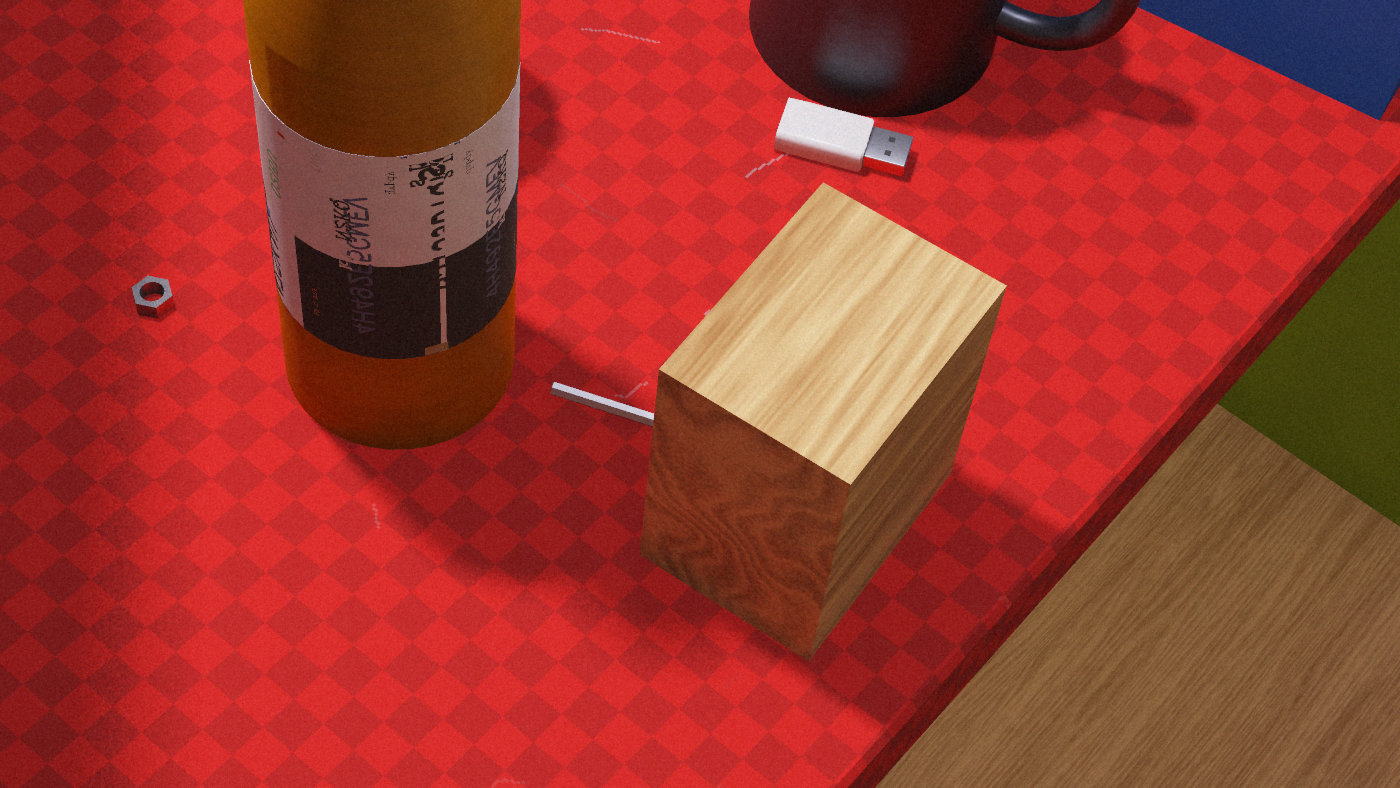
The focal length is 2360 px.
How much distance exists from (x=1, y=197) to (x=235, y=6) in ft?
0.306

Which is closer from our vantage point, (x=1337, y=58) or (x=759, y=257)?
(x=759, y=257)

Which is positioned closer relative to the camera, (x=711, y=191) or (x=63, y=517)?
(x=63, y=517)

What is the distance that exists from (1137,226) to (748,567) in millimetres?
176

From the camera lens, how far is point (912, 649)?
0.585 m

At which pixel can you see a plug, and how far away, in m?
(840,138), 0.668 m

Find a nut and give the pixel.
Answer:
[152,288]

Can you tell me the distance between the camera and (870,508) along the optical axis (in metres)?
0.547

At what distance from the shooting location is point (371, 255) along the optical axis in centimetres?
54.1

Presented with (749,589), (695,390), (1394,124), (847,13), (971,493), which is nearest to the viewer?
(695,390)

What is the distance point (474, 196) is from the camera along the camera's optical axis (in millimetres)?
537

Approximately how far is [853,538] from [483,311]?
4.20 inches

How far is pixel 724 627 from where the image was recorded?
58.4cm

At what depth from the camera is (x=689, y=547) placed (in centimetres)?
57.6

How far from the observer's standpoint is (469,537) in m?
0.593

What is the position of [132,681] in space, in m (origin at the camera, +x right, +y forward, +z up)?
(-0.135, 0.563, -0.068)

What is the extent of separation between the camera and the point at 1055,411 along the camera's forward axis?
2.065ft

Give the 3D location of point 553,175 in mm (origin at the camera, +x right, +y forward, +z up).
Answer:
(-41, 663, 61)

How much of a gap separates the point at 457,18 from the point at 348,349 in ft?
0.363
